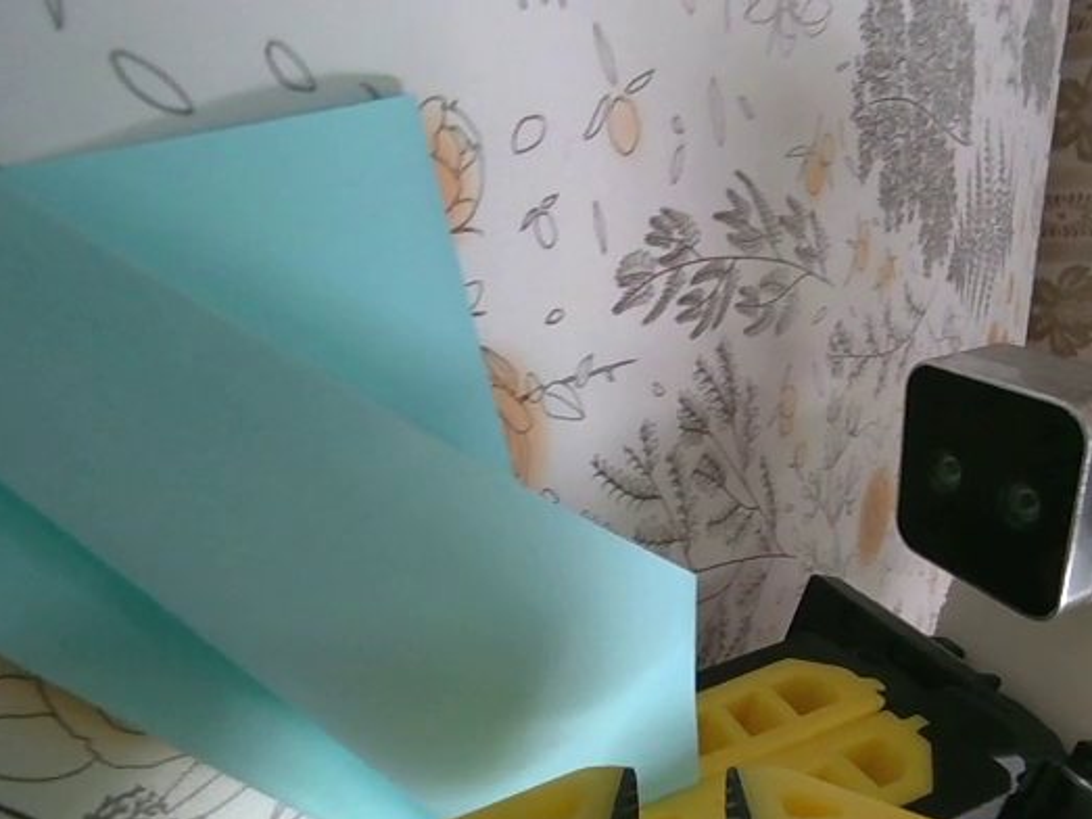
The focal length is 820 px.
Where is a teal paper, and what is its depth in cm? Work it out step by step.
Location: (462, 627)
Edge pixels: (242, 664), (385, 407)
Span in pixels = √((385 - 242)² + (664 - 407)²) = 294 px
Physical span ≈ 3.3 cm
Depth = focal length × physical span / span in pixels = 820 × 3.3 / 294 = 9.2 cm
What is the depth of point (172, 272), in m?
0.080
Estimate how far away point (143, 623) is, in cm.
8.3
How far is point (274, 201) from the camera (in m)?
0.088
